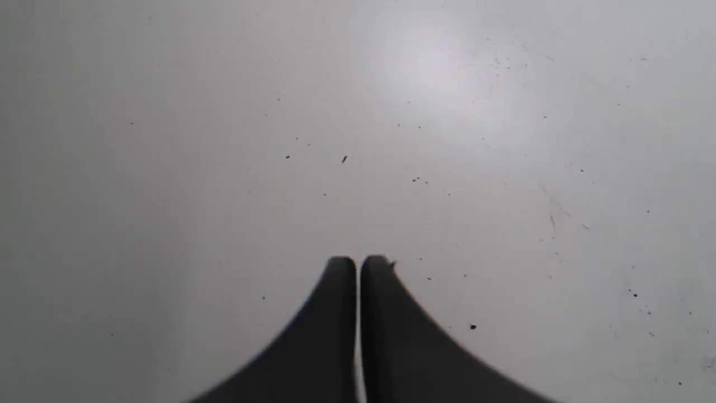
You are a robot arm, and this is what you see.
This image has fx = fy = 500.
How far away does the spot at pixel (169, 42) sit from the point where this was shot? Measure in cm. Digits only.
26.3

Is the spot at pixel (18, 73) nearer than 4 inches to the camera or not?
no

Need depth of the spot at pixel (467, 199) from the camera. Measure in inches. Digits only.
10.4

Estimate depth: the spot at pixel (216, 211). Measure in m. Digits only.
0.246

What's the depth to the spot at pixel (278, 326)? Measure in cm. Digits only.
23.7

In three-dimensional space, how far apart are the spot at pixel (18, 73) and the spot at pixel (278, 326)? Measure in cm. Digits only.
17.8

